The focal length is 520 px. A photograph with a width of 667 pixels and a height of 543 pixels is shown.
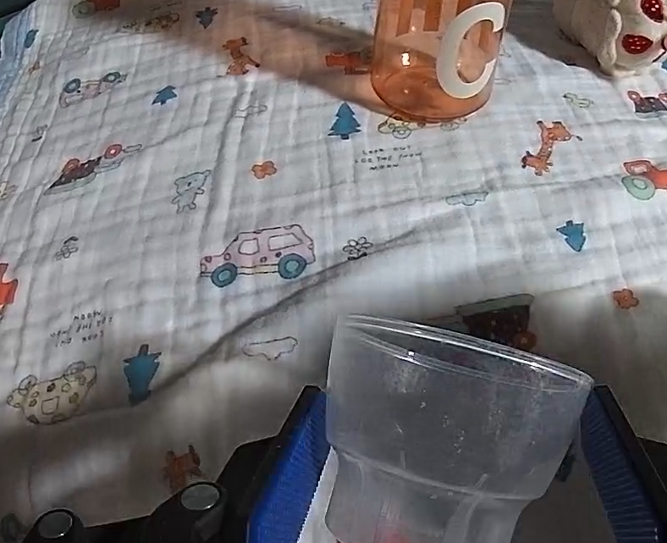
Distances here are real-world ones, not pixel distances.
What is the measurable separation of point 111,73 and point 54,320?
191 mm

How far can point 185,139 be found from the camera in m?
0.285

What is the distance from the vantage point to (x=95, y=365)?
0.210 metres

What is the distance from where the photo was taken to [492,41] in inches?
9.60

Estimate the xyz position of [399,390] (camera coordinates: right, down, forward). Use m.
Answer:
(0.013, 0.025, 0.105)

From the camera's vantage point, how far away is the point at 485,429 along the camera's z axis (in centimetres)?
10.1

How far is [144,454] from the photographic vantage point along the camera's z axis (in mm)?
188

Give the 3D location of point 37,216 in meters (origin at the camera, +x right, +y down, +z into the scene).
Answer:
(-0.169, -0.029, 0.260)

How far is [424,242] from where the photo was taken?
23.6cm

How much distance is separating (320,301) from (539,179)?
0.136m

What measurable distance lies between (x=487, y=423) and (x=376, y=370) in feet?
0.085

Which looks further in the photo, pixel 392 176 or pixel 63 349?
pixel 392 176

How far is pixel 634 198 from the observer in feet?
0.810

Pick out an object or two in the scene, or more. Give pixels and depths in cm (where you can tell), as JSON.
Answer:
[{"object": "clear plastic cup", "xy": [446, 434]}, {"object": "cloth-covered table", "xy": [285, 163], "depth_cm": 27.1}, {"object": "cream plush toy", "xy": [624, 15], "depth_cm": 27.1}]

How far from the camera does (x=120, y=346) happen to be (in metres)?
0.215

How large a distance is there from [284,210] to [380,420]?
16.1cm

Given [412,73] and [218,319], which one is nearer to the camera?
[218,319]

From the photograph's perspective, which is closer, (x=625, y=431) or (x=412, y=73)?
(x=625, y=431)
